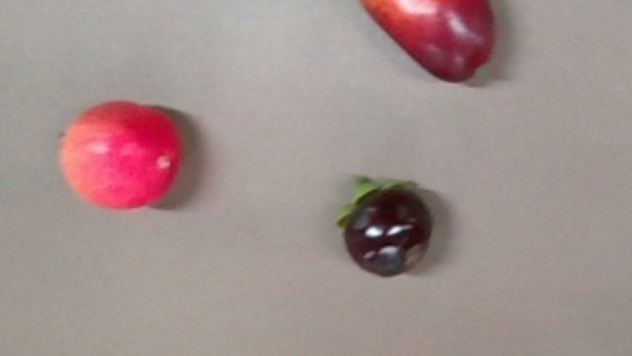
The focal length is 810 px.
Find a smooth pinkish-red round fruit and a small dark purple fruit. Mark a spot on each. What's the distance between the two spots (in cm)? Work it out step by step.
Smooth pinkish-red round fruit: at (119, 155), depth ≈ 53.7 cm
Small dark purple fruit: at (387, 221), depth ≈ 51.9 cm
Offset across the image ≈ 18.5 cm
Depth offset = 53.7 - 51.9 = 1.8 cm
Total distance = sqrt(offset across the image^2 + depth offset^2) = sqrt(18.5^2 + 1.8^2) = 18.6 cm
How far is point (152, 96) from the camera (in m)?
0.60
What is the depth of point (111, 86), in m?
0.60
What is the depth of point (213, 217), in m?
0.60
